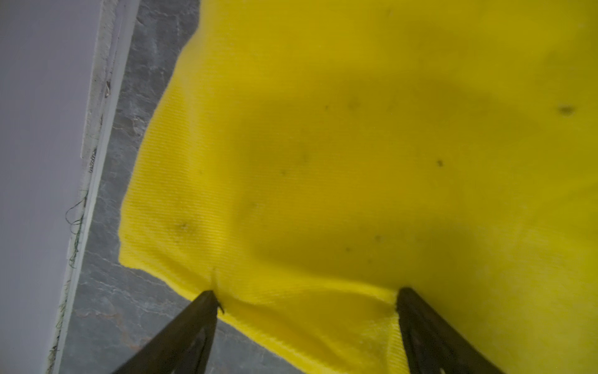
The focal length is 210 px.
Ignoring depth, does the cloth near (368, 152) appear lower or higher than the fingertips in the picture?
The cloth near (368, 152) is higher in the picture.
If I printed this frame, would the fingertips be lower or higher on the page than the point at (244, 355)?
In the frame, the fingertips appear higher than the point at (244, 355).
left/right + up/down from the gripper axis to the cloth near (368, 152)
It's 1.1 in to the right and 2.3 in up.
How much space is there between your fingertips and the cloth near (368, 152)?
I estimate 2.7 in.
